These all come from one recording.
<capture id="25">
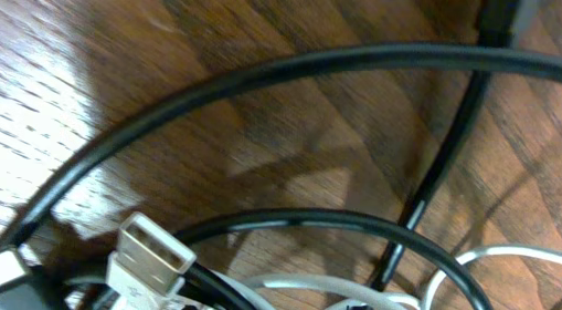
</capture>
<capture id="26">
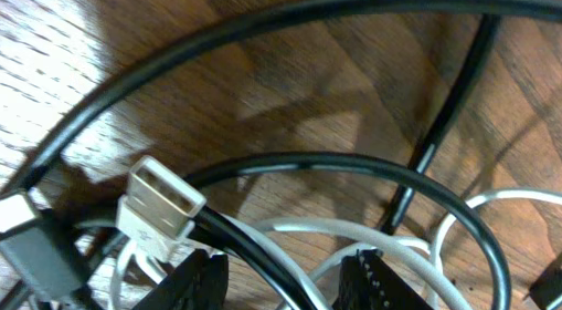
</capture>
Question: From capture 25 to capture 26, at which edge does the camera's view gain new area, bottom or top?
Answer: Bottom.

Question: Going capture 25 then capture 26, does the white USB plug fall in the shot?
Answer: No.

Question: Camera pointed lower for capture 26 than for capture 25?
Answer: Yes.

